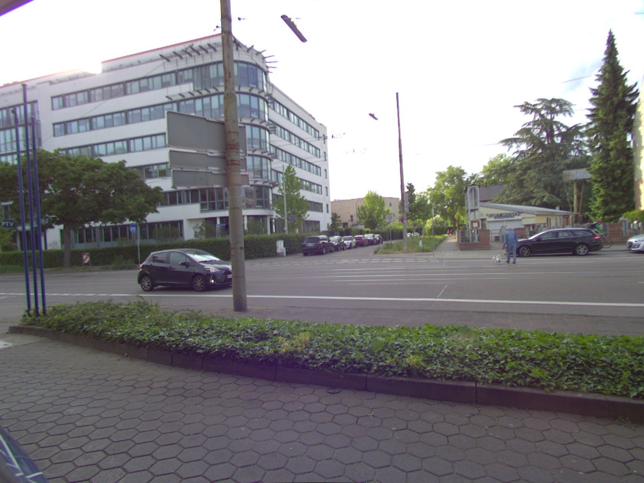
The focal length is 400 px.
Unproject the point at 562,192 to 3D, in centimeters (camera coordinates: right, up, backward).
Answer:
(3990, 783, -6685)

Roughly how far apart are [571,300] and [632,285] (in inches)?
109

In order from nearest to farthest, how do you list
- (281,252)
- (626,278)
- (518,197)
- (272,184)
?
(626,278) < (281,252) < (272,184) < (518,197)

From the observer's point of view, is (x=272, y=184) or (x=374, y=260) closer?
(x=374, y=260)

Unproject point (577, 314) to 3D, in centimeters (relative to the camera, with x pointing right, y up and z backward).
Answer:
(468, -130, -738)

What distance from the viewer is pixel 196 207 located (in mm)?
42047

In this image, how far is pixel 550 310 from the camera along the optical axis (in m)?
8.33

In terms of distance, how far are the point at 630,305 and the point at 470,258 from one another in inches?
632

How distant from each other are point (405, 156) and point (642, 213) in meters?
20.0

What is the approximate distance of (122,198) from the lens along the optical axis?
101 ft

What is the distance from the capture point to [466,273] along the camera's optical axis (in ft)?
51.0

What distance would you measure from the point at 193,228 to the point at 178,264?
29.6 m

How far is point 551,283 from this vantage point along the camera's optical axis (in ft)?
37.7

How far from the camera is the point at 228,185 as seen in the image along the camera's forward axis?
9.29m

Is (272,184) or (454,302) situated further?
(272,184)

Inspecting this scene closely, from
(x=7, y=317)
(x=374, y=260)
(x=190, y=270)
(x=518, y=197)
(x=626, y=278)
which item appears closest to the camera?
(x=7, y=317)

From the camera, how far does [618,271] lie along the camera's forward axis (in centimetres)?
1356

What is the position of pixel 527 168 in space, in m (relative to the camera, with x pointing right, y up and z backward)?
(38.45, 13.41, -75.39)

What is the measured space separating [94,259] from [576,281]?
37143 mm

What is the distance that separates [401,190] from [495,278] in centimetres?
1783

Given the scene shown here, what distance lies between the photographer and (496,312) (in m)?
7.83

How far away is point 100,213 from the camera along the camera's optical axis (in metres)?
31.4

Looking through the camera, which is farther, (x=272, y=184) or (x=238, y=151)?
(x=272, y=184)
